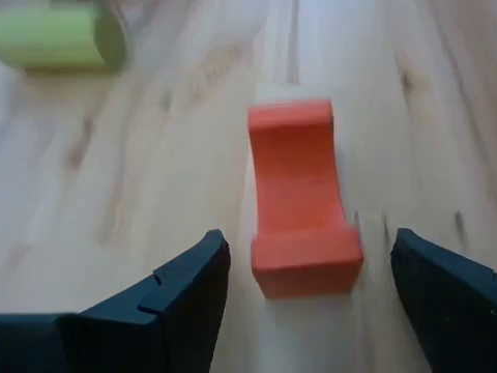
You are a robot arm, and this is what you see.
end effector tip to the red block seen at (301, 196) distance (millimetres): 17
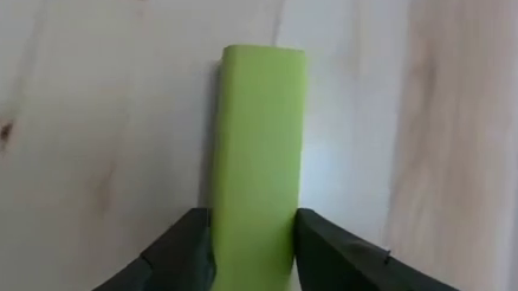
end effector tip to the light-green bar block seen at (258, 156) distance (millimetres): 19
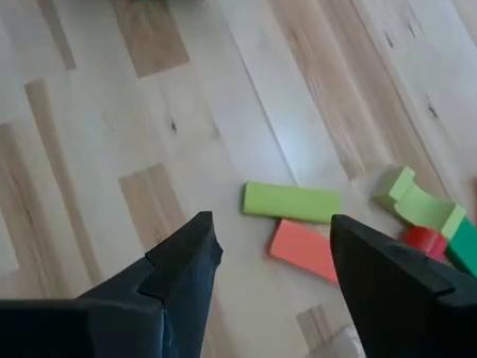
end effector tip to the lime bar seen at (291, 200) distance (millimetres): 162
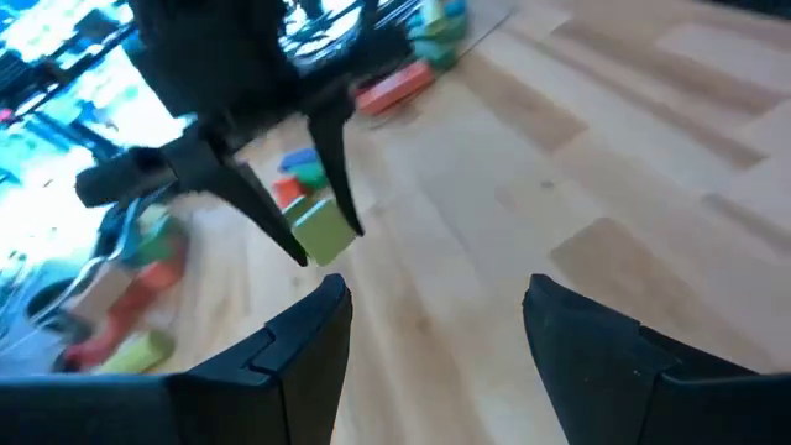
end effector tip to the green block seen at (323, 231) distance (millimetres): 142
